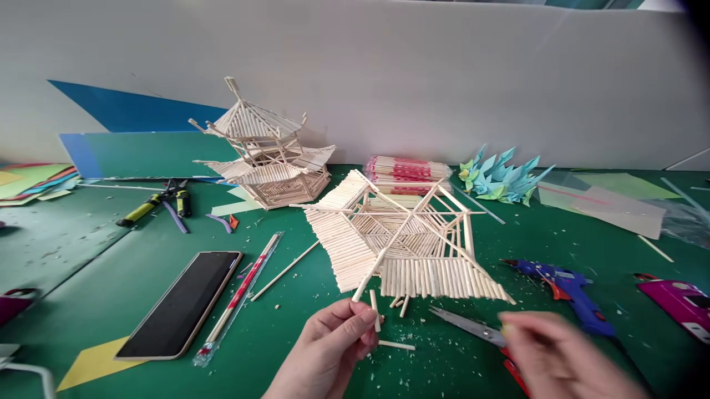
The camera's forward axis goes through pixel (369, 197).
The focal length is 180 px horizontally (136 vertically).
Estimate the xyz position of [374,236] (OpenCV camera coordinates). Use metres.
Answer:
(0.010, 0.103, 0.352)

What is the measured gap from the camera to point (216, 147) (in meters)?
0.51

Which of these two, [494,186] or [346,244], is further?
[494,186]

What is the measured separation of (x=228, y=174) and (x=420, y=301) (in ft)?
1.49

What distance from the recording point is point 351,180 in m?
0.33

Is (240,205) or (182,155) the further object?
(182,155)

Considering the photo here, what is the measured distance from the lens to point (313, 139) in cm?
46.5

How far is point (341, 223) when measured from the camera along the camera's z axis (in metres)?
0.24

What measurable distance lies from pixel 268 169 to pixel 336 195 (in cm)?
16.8

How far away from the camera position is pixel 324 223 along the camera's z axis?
24.4 centimetres

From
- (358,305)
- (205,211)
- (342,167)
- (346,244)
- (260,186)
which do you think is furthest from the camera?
(342,167)

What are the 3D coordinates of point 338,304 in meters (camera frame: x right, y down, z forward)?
(-0.031, 0.147, 0.179)

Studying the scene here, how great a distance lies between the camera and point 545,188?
1.686ft

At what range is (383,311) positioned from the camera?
25.5 cm

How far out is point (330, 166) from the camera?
22.61 inches

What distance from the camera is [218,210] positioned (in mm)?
404

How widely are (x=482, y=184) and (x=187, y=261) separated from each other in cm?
66.3

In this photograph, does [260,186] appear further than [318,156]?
Yes

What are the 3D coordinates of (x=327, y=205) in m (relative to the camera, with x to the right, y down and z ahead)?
(-0.066, 0.017, 0.275)

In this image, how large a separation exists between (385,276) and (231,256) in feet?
0.94

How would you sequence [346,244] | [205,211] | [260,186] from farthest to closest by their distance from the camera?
[260,186]
[205,211]
[346,244]

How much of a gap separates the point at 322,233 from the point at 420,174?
332 millimetres

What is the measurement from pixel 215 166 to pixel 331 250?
0.34 m
